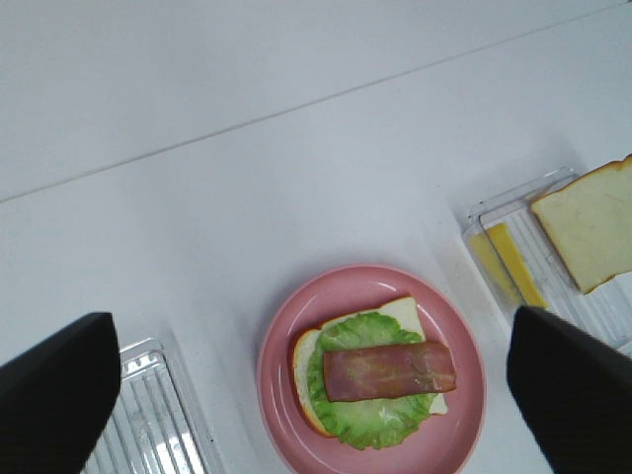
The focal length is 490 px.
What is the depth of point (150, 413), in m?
0.433
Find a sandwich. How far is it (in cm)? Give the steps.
Position in the image: (371, 379)
Endpoints: (297, 401), (450, 355)
Size in the image = sqrt((450 - 297)^2 + (401 - 355)^2) = 160 px
Actual size: about 14.9 cm
Distance from the camera = focal length * actual size / size in the image = 490 * 14.9 / 160 = 45.6 cm
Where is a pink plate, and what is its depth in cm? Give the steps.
Position in the image: (437, 449)
Endpoints: (258, 369), (482, 369)
Size in the image = 482 - 258 = 224 px
Actual size: about 20.8 cm
Distance from the camera = focal length * actual size / size in the image = 490 * 20.8 / 224 = 45.5 cm
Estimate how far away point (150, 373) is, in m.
0.442
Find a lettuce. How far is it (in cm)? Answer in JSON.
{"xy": [380, 424], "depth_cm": 43.2}
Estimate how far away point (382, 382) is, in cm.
43.6
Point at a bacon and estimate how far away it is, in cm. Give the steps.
Position in the image: (402, 369)
Endpoints: (324, 377), (453, 365)
Size in the image = sqrt((453 - 324)^2 + (377 - 365)^2) = 130 px
Actual size: about 12.3 cm
Distance from the camera = focal length * actual size / size in the image = 490 * 12.3 / 130 = 46.4 cm
